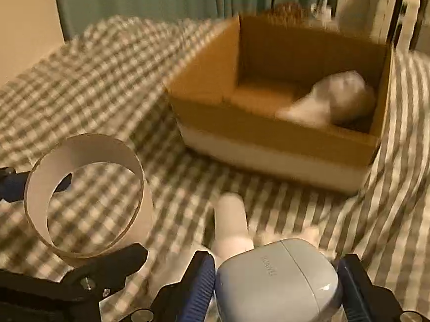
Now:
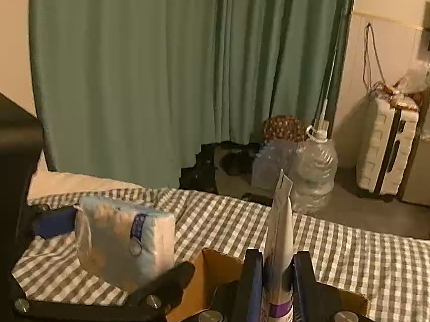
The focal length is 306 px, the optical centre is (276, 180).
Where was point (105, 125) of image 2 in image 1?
[114, 3]
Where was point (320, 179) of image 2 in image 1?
hidden
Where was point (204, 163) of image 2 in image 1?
hidden
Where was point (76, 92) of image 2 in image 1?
out of view
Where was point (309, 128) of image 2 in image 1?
[313, 7]
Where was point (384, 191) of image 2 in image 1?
hidden
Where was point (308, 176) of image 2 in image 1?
hidden
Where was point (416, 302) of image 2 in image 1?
out of view
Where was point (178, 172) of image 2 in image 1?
hidden
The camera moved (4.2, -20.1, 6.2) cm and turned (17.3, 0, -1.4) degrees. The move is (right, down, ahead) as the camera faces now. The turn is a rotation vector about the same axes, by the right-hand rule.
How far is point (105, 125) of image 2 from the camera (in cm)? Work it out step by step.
In image 1: (114, 3)
Lens distortion: too large to triangulate
Depth ≈ 108.6 cm
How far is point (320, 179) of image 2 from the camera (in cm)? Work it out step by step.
In image 1: hidden, so can't triangulate
Depth ≈ 171.2 cm
